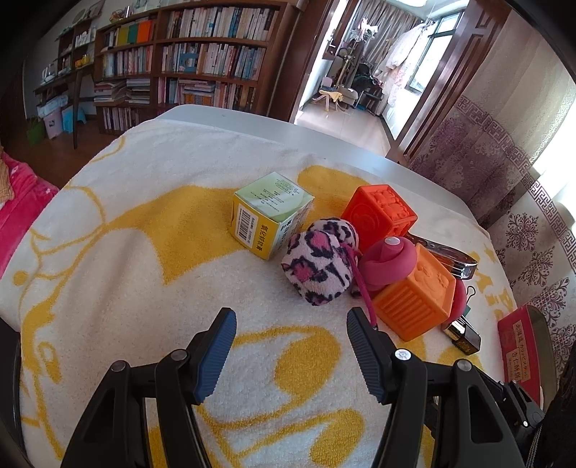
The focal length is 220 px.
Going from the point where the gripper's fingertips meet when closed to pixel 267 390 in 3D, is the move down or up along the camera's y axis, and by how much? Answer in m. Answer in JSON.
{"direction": "down", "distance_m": 0.051}

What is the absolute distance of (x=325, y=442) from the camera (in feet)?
0.34

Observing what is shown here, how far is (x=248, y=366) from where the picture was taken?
0.13m

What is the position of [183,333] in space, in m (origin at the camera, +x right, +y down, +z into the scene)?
(-0.071, 0.052, 0.125)

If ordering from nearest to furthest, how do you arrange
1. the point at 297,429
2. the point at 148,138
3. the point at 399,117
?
the point at 297,429 → the point at 148,138 → the point at 399,117

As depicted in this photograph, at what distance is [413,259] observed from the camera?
5.40 inches

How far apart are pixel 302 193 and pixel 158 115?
5.241 ft

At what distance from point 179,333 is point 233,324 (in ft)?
0.15

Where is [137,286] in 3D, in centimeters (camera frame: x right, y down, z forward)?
(-11.2, 2.4, 13.2)

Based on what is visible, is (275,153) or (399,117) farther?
(399,117)

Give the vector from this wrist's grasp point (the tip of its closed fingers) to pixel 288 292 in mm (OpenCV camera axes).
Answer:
(-2, -5, 37)

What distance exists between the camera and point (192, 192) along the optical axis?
0.20 m

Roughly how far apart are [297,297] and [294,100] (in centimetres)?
138.1

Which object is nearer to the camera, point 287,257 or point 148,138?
point 287,257

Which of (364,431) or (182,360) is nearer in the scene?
(182,360)

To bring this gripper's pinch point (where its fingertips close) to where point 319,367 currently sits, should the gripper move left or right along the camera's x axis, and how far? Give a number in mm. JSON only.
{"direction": "right", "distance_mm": 19}

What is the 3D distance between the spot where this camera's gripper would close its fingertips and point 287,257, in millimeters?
38

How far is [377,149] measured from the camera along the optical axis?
2.42m

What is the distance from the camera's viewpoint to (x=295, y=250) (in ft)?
0.48

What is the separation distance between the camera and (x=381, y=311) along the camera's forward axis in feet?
0.56

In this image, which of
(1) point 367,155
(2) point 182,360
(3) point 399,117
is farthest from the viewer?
(3) point 399,117

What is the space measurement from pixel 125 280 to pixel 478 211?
746mm

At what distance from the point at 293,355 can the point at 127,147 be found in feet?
1.07

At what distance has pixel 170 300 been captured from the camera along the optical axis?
0.14 m

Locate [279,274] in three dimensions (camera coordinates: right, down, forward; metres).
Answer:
(-0.009, 0.017, 0.176)

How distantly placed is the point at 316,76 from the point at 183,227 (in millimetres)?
3256

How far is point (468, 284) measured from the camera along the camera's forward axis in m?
0.25
